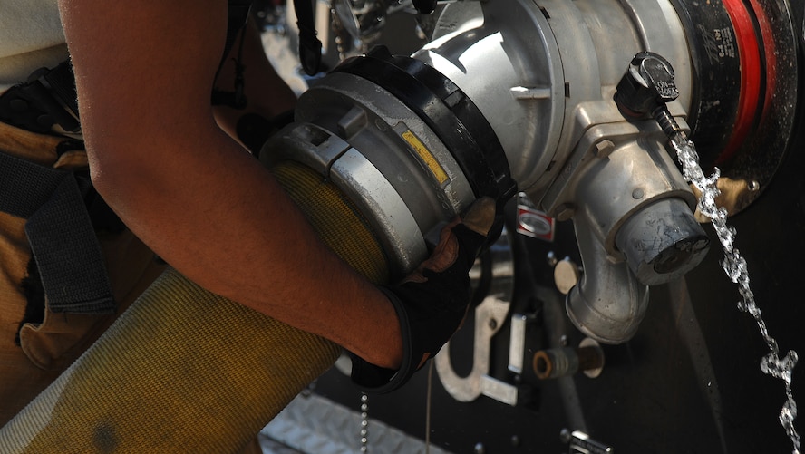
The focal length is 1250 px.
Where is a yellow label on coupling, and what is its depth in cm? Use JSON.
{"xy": [426, 156], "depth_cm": 102.4}
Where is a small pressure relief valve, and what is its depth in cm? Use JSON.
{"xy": [648, 91], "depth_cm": 102.3}
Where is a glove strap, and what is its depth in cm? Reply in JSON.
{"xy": [383, 374], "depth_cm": 104.7}
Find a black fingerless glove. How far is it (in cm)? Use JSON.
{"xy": [424, 314], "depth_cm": 101.2}
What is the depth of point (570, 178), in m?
1.089
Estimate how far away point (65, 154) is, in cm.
113.0
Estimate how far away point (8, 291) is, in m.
1.125
